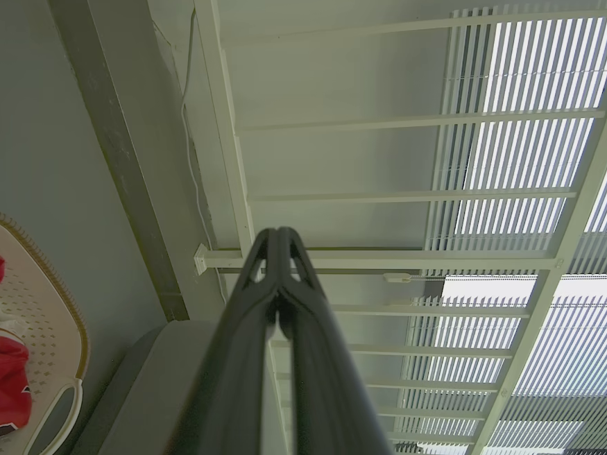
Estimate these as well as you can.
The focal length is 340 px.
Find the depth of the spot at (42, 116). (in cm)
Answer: 51.2cm
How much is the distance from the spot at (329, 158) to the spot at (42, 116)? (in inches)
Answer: 29.5in
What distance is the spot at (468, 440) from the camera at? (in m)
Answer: 1.376m
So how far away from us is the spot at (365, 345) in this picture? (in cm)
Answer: 119.9cm
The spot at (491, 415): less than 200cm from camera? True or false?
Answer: true
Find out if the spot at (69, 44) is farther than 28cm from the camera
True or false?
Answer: true
